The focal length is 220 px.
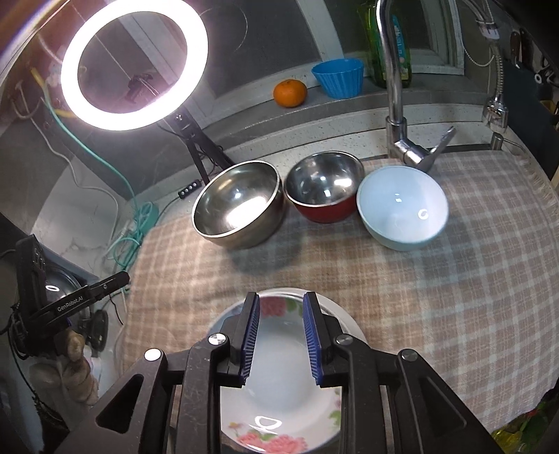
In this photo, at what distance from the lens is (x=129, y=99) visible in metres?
0.273

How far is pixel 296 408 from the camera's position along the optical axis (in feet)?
0.610

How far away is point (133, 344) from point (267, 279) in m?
0.326

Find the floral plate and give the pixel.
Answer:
[280, 395]

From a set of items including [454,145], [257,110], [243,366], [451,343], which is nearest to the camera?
[243,366]

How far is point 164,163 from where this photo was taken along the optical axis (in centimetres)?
50.1

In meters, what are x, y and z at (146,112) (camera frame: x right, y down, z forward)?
(-0.231, -0.224, 0.268)

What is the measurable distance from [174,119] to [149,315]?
1.236 ft

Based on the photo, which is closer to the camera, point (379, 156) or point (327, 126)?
point (379, 156)

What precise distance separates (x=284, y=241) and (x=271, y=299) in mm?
111

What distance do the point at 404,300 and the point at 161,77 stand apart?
0.480 meters

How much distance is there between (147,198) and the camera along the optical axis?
599 millimetres

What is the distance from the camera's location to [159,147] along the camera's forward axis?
454 millimetres

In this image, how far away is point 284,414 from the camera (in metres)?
0.186

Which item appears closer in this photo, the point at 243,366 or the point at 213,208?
the point at 243,366

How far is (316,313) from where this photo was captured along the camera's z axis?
97 millimetres

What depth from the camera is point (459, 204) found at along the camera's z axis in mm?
232

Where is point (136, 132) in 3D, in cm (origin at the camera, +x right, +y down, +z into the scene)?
(-36.1, -27.6, 39.9)
